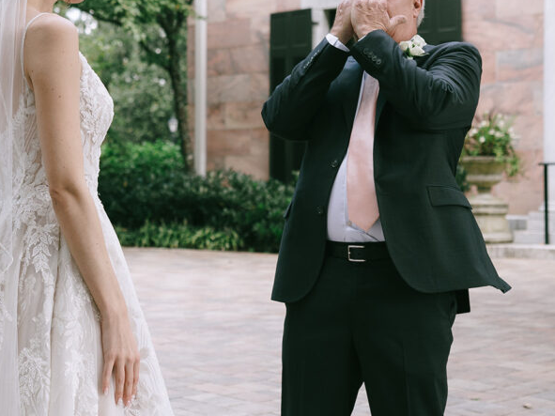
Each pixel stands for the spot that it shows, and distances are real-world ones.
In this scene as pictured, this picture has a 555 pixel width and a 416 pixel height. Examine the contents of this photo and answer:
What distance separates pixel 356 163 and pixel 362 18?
1.31ft

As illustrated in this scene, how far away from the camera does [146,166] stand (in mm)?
16552

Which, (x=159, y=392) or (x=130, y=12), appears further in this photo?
(x=130, y=12)

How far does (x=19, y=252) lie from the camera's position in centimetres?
231

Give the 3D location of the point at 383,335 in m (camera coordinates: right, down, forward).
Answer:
(0.28, 0.34, 2.64)

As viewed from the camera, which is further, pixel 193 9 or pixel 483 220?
pixel 193 9

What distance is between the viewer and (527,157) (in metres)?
14.3

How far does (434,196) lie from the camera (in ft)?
8.65

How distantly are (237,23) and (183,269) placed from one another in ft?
24.2

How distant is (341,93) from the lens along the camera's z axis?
9.20ft

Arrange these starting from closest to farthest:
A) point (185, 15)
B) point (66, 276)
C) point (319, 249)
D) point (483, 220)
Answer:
point (66, 276), point (319, 249), point (483, 220), point (185, 15)

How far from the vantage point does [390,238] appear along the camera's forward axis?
8.52ft

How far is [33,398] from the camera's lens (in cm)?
226

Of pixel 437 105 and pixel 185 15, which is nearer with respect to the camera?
pixel 437 105

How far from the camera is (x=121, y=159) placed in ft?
54.3

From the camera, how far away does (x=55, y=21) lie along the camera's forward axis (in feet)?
7.12

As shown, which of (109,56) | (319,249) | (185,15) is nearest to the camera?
(319,249)

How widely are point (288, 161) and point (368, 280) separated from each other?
14.1 metres

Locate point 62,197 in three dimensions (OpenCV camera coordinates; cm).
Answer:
(-49, -2, 218)

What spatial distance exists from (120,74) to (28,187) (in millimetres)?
21732

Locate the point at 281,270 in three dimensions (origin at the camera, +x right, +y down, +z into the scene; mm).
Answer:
(10, 181, 2813)

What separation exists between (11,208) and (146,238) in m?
12.3

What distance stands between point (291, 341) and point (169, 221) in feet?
40.9
